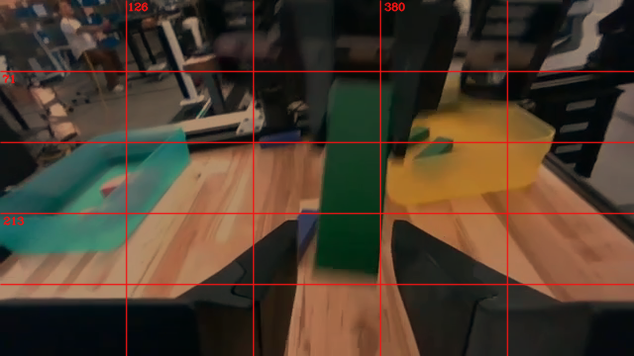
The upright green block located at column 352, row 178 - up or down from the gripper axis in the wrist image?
up
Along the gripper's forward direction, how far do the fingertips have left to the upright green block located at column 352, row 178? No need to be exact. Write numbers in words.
one centimetre
